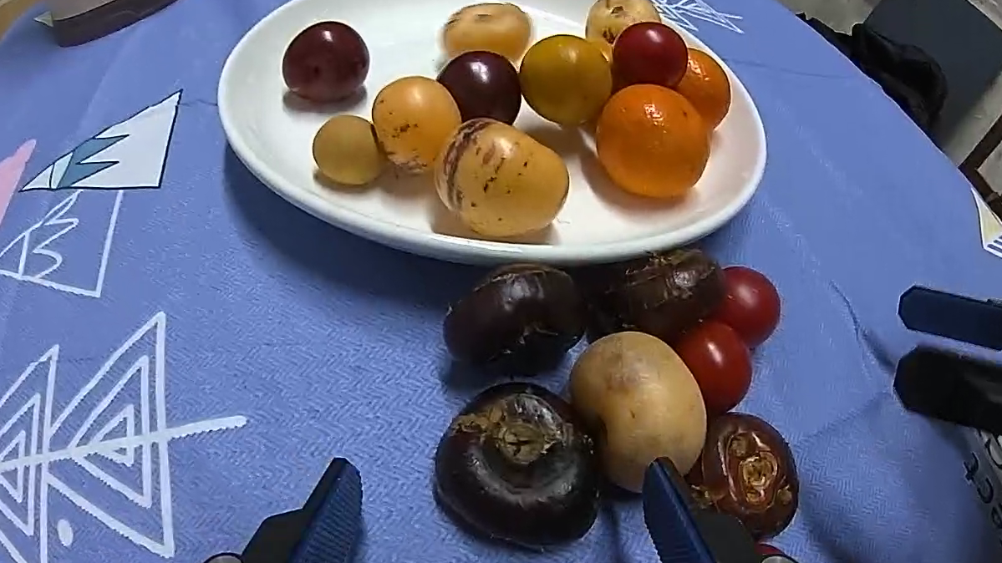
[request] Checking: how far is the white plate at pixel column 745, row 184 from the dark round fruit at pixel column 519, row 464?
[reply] 14.3 centimeters
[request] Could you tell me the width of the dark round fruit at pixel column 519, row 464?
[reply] 4.4 centimeters
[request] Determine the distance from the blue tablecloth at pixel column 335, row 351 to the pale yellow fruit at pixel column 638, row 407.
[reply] 9.7 centimeters
